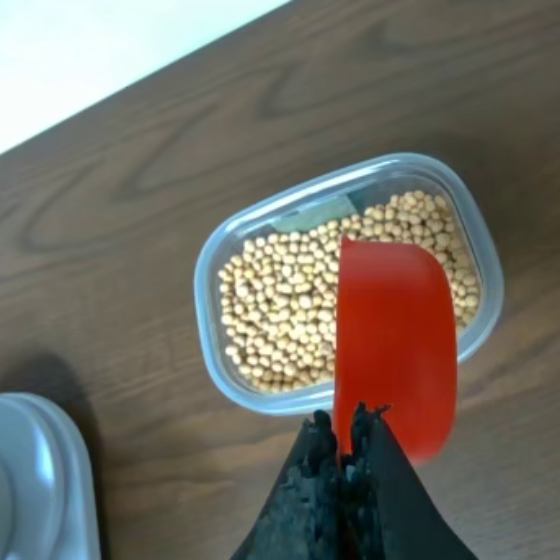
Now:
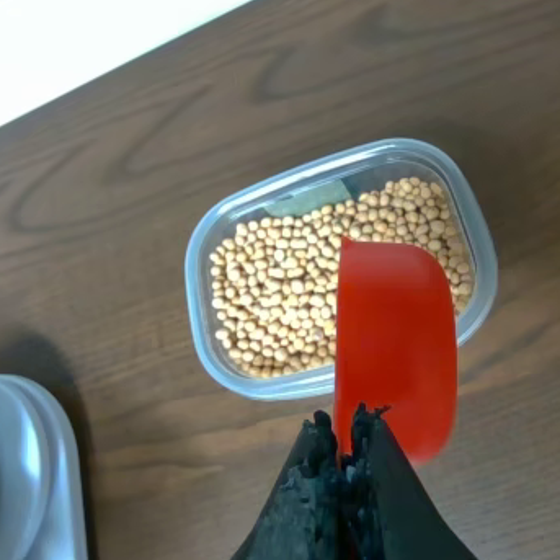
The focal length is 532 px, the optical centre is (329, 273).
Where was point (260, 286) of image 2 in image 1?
[268, 302]
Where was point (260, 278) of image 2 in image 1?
[268, 294]
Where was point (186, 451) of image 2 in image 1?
[199, 466]
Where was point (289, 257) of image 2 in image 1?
[297, 272]
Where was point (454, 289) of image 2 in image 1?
[459, 298]
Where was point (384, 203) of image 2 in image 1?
[389, 217]
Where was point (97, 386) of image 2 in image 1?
[109, 402]
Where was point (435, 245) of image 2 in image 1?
[441, 258]
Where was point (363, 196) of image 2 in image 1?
[368, 210]
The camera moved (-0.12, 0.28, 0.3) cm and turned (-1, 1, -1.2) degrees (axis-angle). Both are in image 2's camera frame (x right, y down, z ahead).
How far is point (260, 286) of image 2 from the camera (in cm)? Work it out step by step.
In image 1: (268, 302)
Lens distortion: small
Without the rotation = (268, 302) rotated by (1, -1, 1.2) degrees = (258, 291)
Shift in y = 291 - 286 = 5 px, too small to triangulate
Depth by eye ≈ 29.8 cm
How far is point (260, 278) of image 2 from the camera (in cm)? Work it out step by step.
In image 1: (268, 294)
Lens distortion: small
Without the rotation = (268, 294) rotated by (1, -1, 1.2) degrees = (258, 283)
Shift in y = 283 - 278 = 5 px, too small to triangulate
Depth by eye ≈ 29.9 cm
